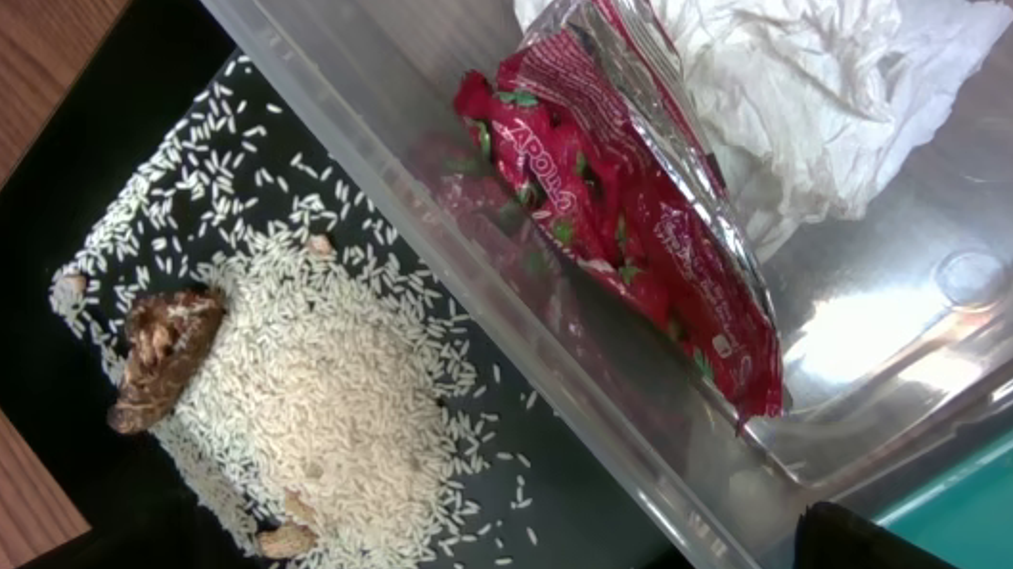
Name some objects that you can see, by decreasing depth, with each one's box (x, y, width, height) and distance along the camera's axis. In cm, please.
- brown dried food piece: [259, 521, 57, 38]; 25.2 cm
- brown dried food piece: [283, 490, 33, 35]; 25.1 cm
- brown dried food piece: [107, 291, 117, 144]; 23.8 cm

